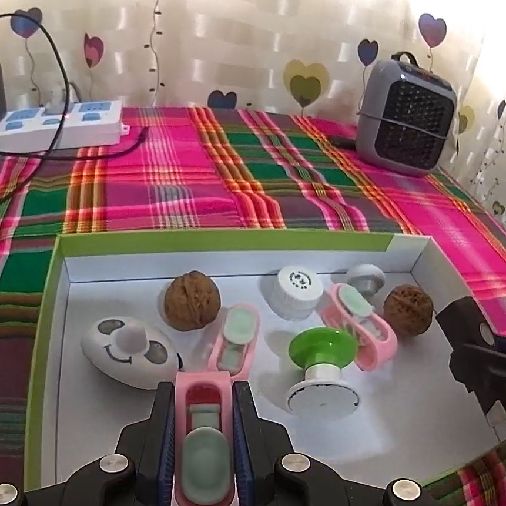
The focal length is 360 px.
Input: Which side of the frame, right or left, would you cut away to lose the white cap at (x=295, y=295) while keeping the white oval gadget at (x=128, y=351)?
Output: right
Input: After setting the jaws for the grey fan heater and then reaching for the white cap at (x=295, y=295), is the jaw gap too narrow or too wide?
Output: too wide
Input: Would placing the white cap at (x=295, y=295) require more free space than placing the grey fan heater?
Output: no
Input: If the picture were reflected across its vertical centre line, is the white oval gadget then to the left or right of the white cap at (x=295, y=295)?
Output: right
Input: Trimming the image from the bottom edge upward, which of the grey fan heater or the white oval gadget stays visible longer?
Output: the grey fan heater
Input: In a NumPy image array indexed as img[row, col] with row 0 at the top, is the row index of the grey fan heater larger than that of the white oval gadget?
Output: no
